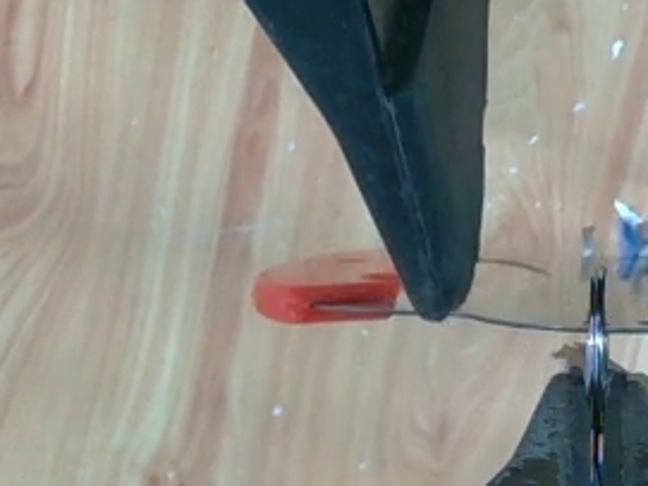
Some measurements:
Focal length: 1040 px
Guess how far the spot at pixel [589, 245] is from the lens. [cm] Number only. 39.1
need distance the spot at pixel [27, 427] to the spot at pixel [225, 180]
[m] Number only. 0.129
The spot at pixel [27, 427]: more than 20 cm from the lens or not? yes
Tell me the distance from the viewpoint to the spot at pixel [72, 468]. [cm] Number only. 45.2
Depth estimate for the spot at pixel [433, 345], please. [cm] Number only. 41.0
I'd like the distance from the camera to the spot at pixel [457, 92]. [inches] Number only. 4.6
